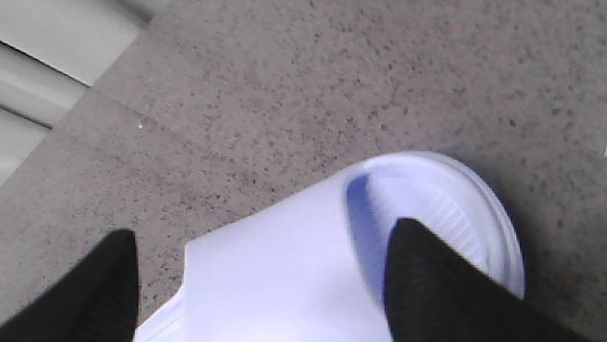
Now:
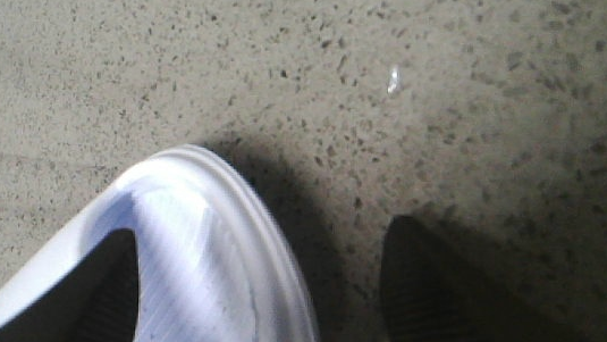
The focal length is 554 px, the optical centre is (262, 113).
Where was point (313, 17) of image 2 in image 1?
[548, 90]
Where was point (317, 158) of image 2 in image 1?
[529, 188]
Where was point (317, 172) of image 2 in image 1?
[527, 197]
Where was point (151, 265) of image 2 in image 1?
[378, 226]
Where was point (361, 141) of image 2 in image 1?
[572, 184]
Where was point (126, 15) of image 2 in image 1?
[369, 49]
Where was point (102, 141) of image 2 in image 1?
[326, 136]
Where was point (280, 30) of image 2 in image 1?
[516, 92]
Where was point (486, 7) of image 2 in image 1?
out of view
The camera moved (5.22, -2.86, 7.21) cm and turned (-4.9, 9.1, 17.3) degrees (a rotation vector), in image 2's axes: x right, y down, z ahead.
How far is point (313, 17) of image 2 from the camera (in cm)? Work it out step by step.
Match in image 1: (548, 90)
Lens distortion: small
Corrected for the turn = (548, 90) rotated by (4.9, -9.1, -17.3) degrees = (423, -21)
Shift in x = 423 - 313 = 110 px
Pixels from centre = 423 - 262 = 161 px
Depth = (focal length * move right - pixels from centre * move ahead) / shift = (554 * 5.22 - 161 * 7.21) / 110 = (2891.88 - 1160.81) / 110 = 1731.07 / 110 = 15.7 cm
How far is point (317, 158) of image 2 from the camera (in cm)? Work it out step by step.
Match in image 1: (529, 188)
Lens distortion: small
Corrected for the turn = (529, 188) rotated by (4.9, -9.1, -17.3) degrees = (431, 73)
Shift in x = 431 - 317 = 114 px
Pixels from centre = 431 - 262 = 169 px
Depth = (focal length * move right - pixels from centre * move ahead) / shift = (554 * 5.22 - 169 * 7.21) / 114 = (2891.88 - 1218.49) / 114 = 1673.39 / 114 = 14.7 cm
